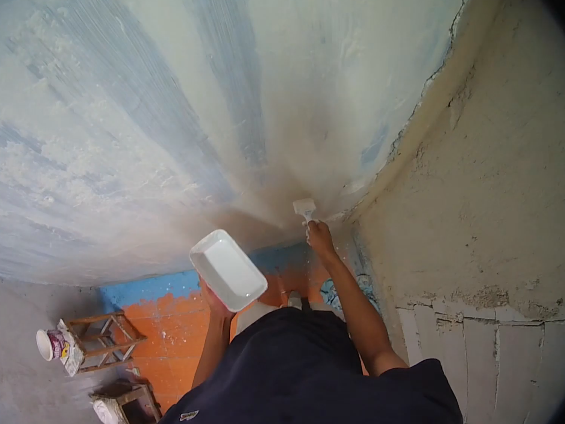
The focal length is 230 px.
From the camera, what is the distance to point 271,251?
1.600m

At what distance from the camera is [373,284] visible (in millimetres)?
1409

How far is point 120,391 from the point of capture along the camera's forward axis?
1.145 metres

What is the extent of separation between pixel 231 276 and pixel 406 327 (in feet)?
3.639

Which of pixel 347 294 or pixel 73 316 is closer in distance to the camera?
pixel 347 294

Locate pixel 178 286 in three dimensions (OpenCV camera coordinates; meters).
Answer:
(-0.765, 0.555, 1.536)

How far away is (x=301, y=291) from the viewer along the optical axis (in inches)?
59.64

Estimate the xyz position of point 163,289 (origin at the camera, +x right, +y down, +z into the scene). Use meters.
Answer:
(-0.901, 0.594, 1.531)

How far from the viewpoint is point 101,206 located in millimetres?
452

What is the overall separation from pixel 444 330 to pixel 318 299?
0.916 m

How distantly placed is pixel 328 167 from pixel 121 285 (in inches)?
75.27

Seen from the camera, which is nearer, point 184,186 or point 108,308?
point 184,186

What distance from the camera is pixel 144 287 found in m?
1.536

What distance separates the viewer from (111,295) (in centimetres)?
149.6

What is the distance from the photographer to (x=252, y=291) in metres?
0.571

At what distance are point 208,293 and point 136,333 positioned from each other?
156.4 cm

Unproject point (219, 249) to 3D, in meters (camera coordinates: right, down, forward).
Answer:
(-0.169, 0.100, 0.602)

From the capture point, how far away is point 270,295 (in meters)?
1.496

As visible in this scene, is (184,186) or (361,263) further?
(361,263)

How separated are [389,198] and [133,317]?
1.999m

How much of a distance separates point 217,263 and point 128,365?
1.820 m
